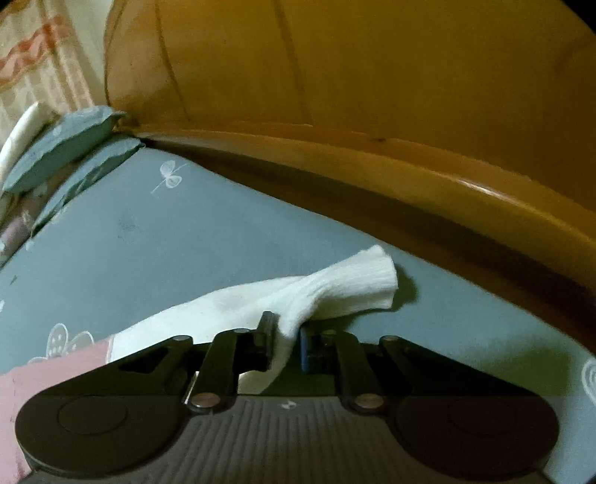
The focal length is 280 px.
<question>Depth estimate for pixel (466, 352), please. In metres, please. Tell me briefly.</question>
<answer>Pixel (466, 352) lies at roughly 0.105 m from the camera.</answer>
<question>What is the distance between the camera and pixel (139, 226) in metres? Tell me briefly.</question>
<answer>The camera depth at pixel (139, 226) is 0.302 m.</answer>
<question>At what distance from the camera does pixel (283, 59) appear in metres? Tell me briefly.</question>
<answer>Pixel (283, 59) sits 0.149 m from the camera.</answer>
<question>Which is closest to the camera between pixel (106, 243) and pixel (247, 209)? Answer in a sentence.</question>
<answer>In the depth comparison of pixel (106, 243) and pixel (247, 209), the closer one is pixel (247, 209).</answer>
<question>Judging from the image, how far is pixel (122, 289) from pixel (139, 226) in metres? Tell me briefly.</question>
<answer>The estimated distance from pixel (139, 226) to pixel (122, 289) is 0.103 m.</answer>
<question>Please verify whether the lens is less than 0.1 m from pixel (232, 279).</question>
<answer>No.</answer>
